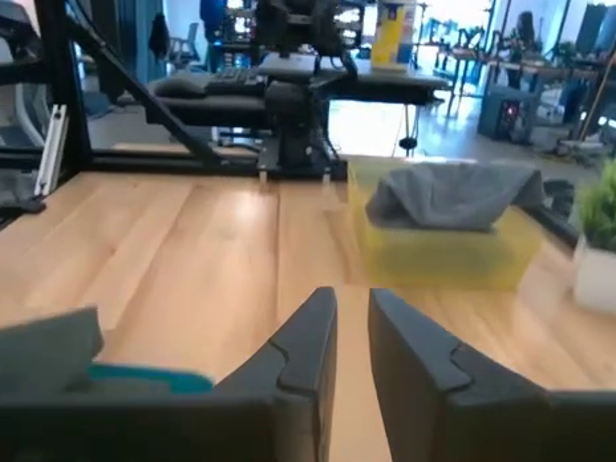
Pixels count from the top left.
The span of the grey cloth located at x=432, y=195 along its longest direction is 18.3 centimetres.
The distance from the camera to the grey cloth located at x=432, y=195 is 46.9 centimetres.
